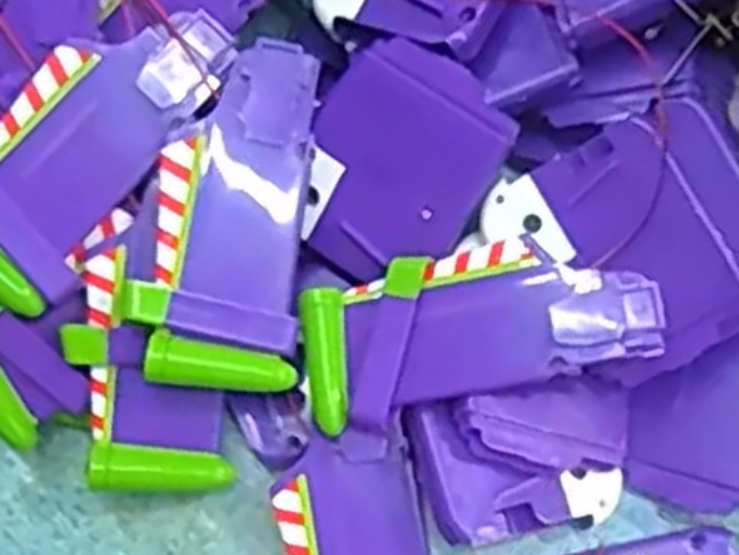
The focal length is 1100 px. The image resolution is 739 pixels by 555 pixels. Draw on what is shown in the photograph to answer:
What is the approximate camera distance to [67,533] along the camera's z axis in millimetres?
304

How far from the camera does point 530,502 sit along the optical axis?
0.920 feet

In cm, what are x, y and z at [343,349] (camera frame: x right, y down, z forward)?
(-0.7, 1.9, 28.6)

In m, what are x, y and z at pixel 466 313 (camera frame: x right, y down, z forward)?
(0.025, 0.009, 0.278)

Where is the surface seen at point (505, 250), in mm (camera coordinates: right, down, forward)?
(35, -7, 281)

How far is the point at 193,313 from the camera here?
281mm

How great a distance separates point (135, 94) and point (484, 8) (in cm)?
9.3

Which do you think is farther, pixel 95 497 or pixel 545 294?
pixel 95 497

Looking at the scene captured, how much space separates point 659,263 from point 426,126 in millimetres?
68

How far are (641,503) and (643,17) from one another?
0.130m

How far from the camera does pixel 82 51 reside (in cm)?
29.0

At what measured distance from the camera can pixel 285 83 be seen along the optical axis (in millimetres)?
290

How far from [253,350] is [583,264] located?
8.7 cm

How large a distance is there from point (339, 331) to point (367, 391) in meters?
0.018

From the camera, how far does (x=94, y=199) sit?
0.947 feet

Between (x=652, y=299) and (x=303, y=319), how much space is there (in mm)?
88

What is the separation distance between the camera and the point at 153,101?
0.948 ft

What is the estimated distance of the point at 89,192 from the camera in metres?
0.288

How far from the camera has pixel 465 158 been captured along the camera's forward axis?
28.3 centimetres
